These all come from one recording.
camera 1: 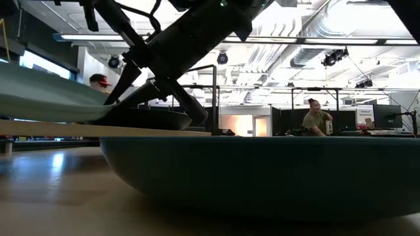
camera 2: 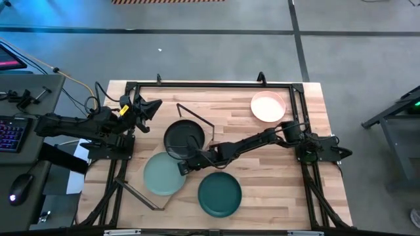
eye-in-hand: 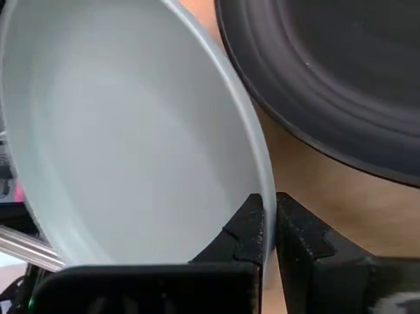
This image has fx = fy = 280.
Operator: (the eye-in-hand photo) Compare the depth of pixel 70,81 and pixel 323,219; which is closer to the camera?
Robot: pixel 323,219
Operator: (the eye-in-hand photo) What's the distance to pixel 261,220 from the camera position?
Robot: 0.08 m
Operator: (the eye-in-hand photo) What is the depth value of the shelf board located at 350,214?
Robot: 0.10 m
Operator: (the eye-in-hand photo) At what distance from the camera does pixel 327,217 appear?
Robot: 0.11 m
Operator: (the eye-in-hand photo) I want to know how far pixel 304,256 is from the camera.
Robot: 0.06 m
